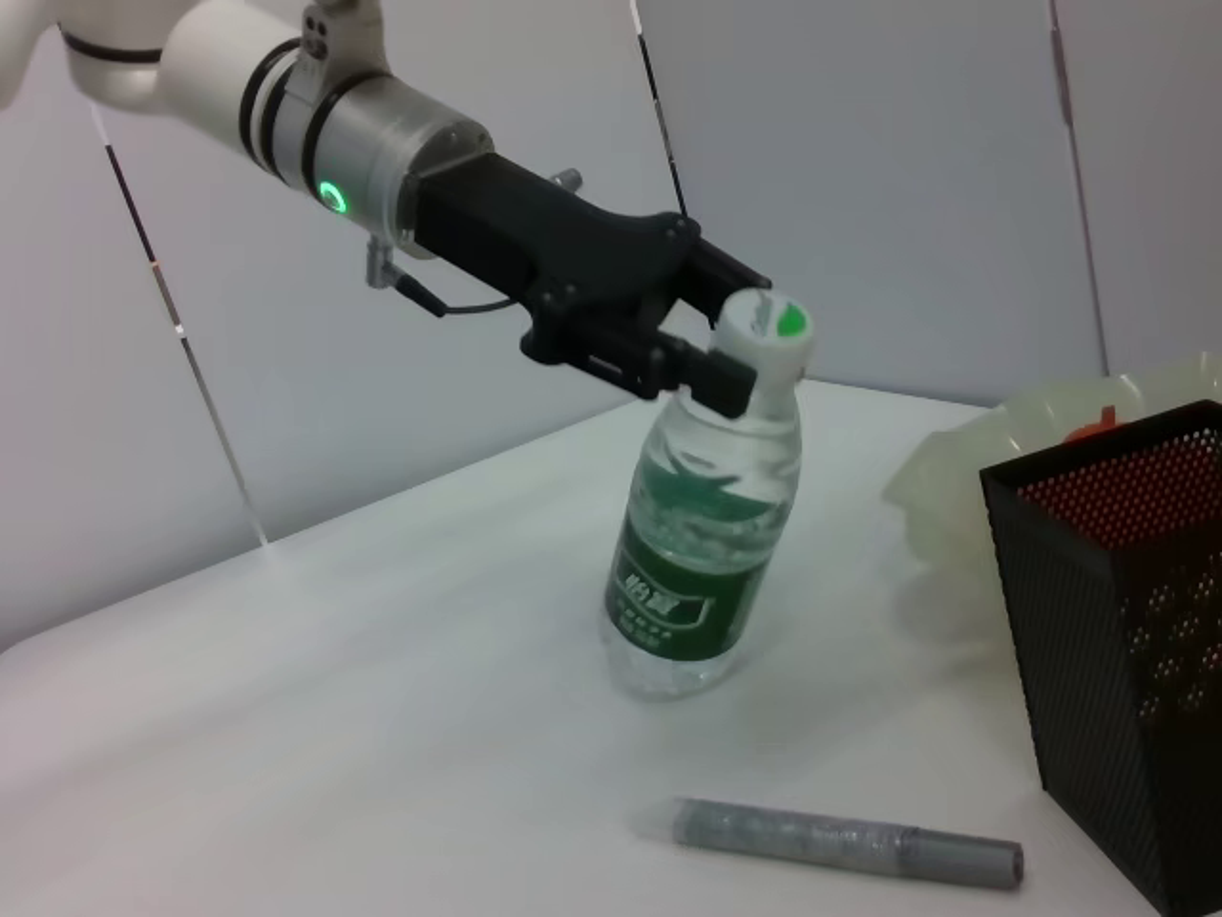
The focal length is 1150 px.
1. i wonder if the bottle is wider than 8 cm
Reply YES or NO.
NO
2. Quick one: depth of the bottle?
43.3 cm
